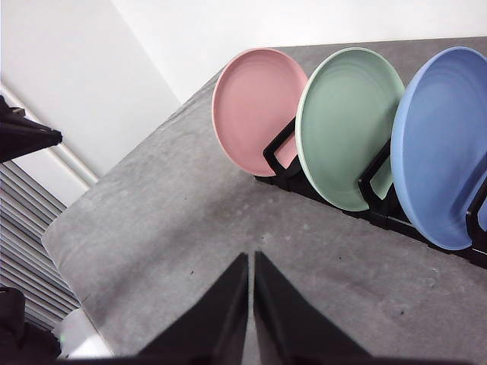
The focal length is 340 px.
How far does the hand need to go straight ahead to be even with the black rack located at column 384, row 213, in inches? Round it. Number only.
11
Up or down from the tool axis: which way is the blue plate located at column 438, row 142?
down
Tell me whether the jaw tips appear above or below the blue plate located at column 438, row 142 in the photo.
below
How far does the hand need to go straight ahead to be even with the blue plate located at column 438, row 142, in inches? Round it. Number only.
10
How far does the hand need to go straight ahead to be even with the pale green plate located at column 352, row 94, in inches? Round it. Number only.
13
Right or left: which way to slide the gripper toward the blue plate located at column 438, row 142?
right
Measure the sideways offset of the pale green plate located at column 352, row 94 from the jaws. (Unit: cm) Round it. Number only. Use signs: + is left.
-13
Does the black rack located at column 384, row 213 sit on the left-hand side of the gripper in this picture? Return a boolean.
false
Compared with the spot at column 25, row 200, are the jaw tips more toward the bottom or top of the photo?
bottom
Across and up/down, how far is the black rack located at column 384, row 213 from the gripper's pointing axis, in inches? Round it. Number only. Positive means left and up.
-7, -5
